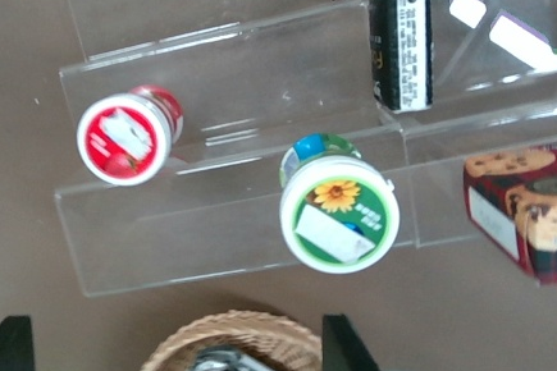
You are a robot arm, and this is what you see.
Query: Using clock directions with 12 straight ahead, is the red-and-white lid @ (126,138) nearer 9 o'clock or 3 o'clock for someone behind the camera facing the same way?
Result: 9 o'clock.
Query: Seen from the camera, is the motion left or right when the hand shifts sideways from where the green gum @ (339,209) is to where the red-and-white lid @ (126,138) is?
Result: Left.
